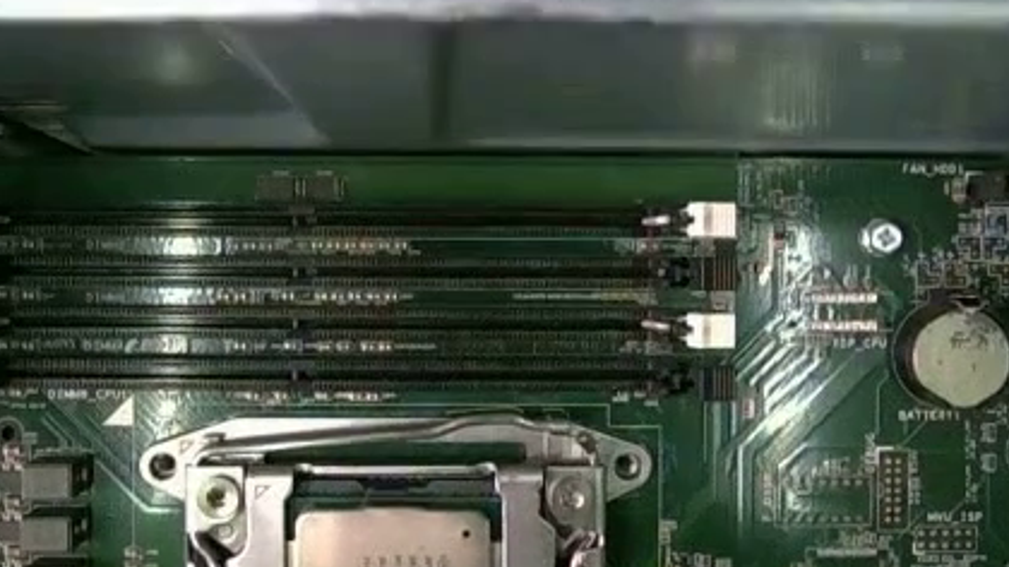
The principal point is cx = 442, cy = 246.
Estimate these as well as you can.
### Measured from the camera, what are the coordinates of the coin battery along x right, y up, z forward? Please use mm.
[101, -22, 188]

